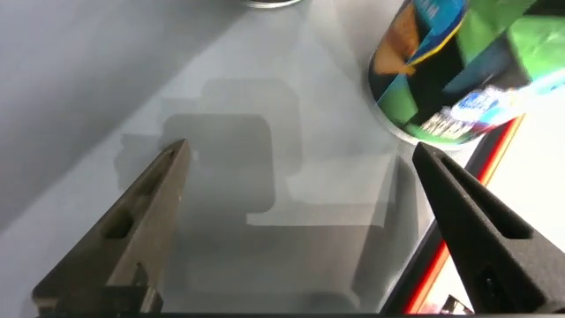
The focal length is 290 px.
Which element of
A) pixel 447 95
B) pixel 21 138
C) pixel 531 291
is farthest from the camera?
pixel 21 138

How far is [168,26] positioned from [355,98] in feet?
0.36

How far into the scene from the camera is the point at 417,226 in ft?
0.43

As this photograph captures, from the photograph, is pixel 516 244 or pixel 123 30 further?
pixel 123 30

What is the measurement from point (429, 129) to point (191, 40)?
0.13 meters

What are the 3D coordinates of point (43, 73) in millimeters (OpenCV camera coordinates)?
(-122, -46, 145)

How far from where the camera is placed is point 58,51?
14.9 cm

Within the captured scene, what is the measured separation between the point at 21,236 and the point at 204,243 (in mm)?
77

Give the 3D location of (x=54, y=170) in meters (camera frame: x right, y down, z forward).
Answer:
(-0.105, 0.003, 0.130)

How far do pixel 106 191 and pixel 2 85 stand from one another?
0.08m

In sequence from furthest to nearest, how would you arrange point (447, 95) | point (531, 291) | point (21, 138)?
point (21, 138) → point (447, 95) → point (531, 291)

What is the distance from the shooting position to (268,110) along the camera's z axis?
142 millimetres

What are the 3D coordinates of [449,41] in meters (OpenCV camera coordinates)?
(0.056, -0.041, 0.097)

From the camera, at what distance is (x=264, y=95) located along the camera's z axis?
0.475ft

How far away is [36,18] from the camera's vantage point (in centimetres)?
15.3

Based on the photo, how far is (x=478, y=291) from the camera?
0.293 ft

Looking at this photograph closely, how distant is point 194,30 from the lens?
15.7 cm

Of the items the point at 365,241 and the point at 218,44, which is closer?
the point at 365,241

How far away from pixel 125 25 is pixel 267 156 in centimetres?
10.9

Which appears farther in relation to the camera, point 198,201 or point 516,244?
point 198,201

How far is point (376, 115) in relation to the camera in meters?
0.15

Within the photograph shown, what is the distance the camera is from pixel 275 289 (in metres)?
0.12

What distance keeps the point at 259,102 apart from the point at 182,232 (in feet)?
0.23
